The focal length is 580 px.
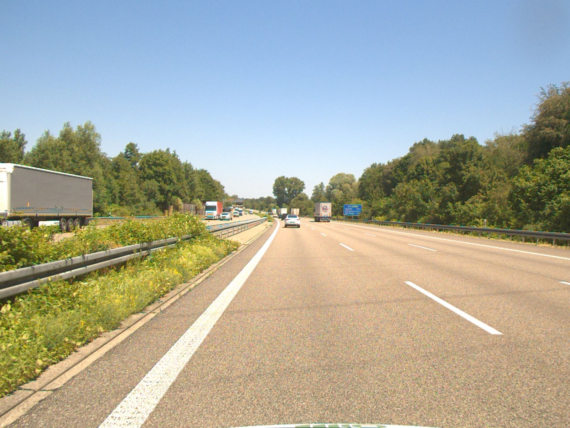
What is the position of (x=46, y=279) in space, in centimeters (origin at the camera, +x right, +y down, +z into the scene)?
(-328, 85, 806)

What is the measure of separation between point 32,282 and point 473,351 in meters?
5.63

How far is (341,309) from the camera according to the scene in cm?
934

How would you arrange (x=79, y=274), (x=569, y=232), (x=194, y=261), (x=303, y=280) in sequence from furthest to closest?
(x=569, y=232), (x=194, y=261), (x=303, y=280), (x=79, y=274)

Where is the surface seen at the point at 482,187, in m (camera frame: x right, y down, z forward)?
(19.85, -2.53, 56.90)

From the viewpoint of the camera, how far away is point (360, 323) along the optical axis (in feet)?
26.7

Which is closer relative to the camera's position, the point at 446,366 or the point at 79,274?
the point at 446,366

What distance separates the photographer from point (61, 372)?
562cm

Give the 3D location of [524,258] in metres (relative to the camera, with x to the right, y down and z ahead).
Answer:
(8.49, 1.51, 20.06)

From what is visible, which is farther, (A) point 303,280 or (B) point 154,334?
(A) point 303,280

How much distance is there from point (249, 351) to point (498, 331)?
339cm

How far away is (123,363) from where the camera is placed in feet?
19.4

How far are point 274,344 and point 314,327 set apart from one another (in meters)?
1.14

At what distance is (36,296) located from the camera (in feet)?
24.2

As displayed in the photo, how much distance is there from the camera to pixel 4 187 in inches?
1243

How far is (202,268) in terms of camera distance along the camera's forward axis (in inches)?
604

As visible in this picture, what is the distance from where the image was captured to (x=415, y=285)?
12.4 m

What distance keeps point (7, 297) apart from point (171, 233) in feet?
35.1

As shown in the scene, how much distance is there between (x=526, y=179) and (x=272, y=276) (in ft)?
121

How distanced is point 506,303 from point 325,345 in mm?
4622

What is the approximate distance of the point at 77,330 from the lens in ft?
22.0

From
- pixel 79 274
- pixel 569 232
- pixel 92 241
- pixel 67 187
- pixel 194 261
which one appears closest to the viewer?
pixel 79 274

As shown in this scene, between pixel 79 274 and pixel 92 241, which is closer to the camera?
pixel 79 274
